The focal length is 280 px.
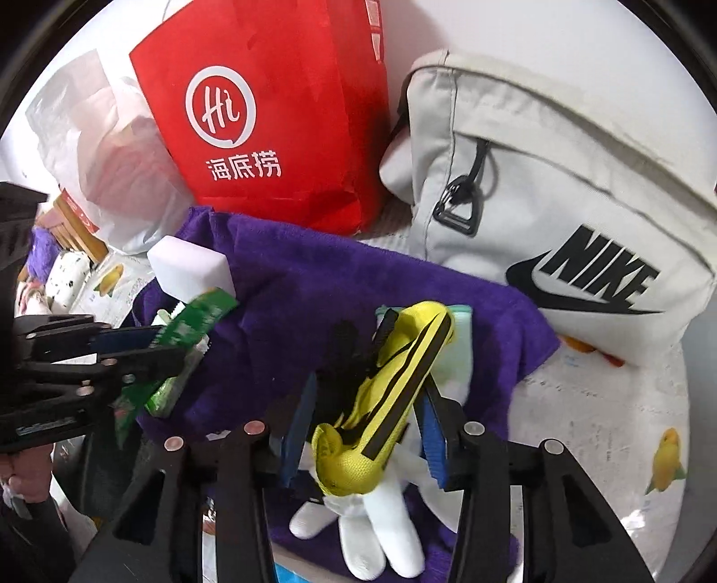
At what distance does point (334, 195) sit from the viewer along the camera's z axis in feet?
0.743

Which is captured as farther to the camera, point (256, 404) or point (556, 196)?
point (256, 404)

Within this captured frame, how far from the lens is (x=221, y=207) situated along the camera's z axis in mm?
279

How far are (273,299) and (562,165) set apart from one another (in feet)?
0.795

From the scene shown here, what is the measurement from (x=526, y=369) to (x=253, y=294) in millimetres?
230

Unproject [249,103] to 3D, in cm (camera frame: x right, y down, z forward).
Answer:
(-9.1, -16.0, 16.2)

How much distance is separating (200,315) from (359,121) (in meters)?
0.184

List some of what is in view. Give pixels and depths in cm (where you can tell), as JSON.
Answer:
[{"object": "grey backpack", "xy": [560, 180], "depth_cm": 12.1}, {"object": "pale cloth", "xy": [452, 354], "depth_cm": 17.5}, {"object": "white glove", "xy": [372, 525], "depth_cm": 11.1}, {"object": "yellow pouch", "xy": [390, 390]}]

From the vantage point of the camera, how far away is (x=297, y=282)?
0.792 feet

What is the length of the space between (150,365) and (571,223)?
0.256 meters

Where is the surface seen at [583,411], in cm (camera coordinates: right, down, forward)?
(17.1, 8.3, 15.3)

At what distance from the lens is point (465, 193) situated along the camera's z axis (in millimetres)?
163

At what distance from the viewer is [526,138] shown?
4.78 inches

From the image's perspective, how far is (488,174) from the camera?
14.8 centimetres

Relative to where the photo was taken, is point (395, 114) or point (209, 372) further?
point (395, 114)

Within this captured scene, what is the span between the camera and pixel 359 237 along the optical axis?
0.910 ft

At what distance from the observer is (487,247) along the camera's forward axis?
0.170 m
